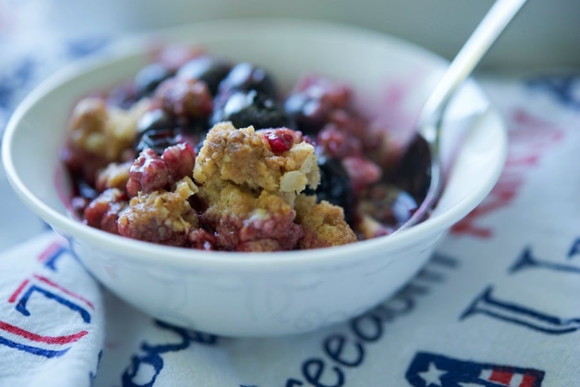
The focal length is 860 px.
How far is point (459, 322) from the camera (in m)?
0.22
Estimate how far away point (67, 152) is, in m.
0.24
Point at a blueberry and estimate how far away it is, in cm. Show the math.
Position in the image: (251, 111)
Endpoints: (215, 106), (292, 120)
Apparent size = √((292 - 215)² + (120 - 106)²) = 78 px
Actual size ≈ 2.0 cm
Distance from the camera = focal length · actual size / apparent size = 860 · 2.0 / 78 = 22.1 cm
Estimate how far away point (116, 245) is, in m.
0.18
